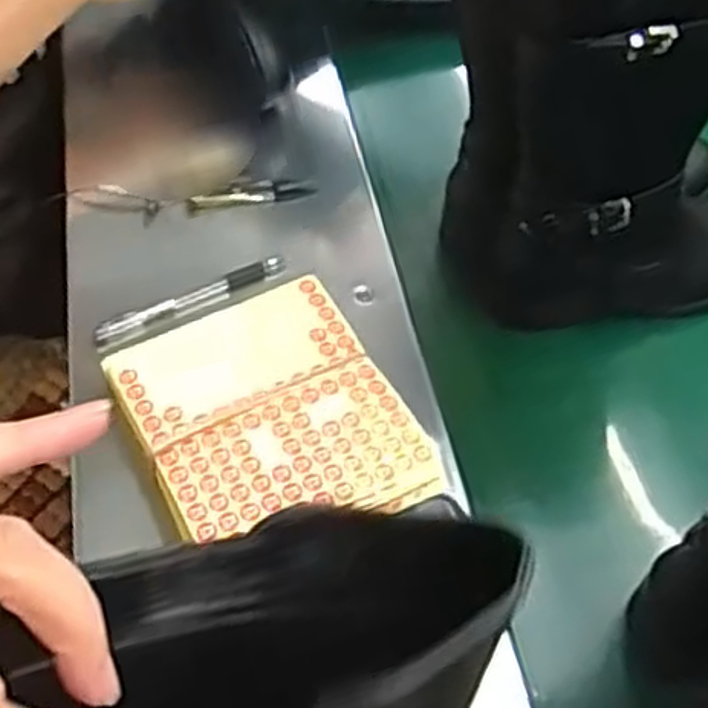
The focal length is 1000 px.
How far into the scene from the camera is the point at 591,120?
0.606 metres

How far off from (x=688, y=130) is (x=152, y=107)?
56.2 cm

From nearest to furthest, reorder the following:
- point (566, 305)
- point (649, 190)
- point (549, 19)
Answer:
point (549, 19)
point (649, 190)
point (566, 305)

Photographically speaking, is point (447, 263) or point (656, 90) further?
point (447, 263)

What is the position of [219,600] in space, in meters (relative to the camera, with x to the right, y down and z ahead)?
(-0.038, 0.070, 0.290)

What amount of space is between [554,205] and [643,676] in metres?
0.293

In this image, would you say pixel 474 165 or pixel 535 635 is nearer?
pixel 474 165

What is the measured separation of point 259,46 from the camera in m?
0.808

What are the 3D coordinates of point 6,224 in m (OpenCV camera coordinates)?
(-0.309, -0.116, 0.883)

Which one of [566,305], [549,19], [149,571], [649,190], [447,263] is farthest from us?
[447,263]

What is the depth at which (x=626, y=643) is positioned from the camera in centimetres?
63.3

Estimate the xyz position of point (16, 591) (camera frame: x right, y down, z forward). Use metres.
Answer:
(-0.073, 0.051, 0.219)

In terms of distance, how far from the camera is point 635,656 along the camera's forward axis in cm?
60.8

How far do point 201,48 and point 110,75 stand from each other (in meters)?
0.104

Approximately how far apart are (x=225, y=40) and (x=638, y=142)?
0.480 meters

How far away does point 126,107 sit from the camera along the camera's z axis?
1004 millimetres

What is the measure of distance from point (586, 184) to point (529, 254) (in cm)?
6.3

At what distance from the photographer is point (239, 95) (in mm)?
957

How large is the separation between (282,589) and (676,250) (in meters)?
0.503

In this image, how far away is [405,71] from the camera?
3.177ft

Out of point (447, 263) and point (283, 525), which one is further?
point (447, 263)

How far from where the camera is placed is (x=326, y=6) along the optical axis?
0.891 meters

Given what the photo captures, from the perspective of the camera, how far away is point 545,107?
1.956 ft
